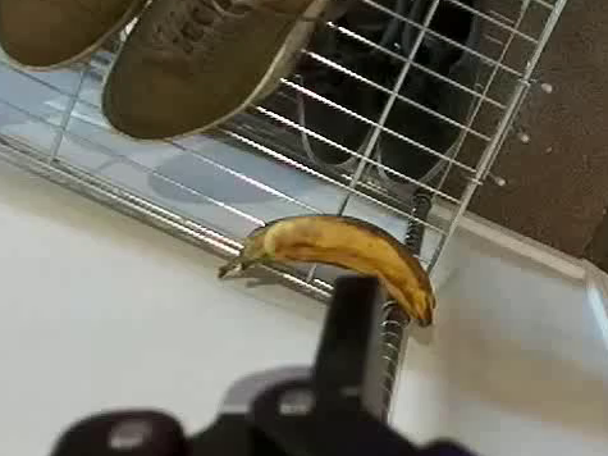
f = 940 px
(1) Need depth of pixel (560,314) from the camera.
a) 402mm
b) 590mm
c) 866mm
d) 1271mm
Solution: d
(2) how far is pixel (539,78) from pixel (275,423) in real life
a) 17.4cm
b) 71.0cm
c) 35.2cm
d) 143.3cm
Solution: d
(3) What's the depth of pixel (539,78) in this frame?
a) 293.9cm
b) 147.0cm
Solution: b
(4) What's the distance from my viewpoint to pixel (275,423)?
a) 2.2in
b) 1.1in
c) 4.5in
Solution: c
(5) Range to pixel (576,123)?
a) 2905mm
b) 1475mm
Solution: b
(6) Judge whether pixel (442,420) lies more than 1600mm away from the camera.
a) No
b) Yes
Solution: a
